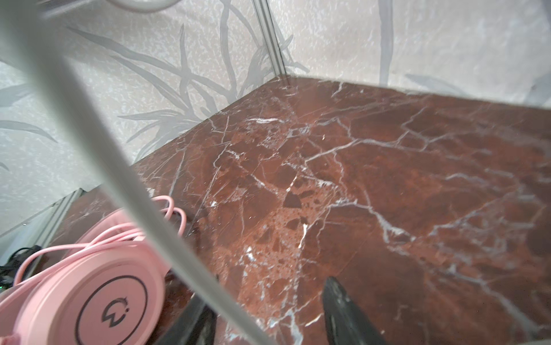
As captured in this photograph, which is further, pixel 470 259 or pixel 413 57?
pixel 413 57

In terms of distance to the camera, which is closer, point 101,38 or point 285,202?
point 285,202

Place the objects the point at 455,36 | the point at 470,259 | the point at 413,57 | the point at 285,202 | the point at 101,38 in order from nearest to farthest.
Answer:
the point at 470,259 < the point at 285,202 < the point at 455,36 < the point at 413,57 < the point at 101,38

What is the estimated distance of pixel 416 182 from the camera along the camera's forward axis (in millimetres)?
205

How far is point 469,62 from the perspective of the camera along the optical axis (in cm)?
27.5

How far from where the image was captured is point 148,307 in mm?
187

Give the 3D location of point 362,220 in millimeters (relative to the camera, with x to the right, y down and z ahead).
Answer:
(96, 45, 198)

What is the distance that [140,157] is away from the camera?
62.4cm

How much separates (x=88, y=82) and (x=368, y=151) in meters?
0.679

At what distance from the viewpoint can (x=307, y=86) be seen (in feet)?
1.629

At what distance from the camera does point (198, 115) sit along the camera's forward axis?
0.649m

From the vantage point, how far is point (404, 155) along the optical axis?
0.235 meters

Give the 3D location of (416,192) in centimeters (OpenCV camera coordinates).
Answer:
(15.1, 1.8, 19.7)

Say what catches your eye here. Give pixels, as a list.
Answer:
- white cable (119, 155)

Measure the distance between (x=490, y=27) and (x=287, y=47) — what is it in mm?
478

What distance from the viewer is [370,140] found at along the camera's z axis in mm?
274

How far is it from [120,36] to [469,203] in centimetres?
73.6

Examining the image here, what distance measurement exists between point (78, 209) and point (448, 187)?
715mm
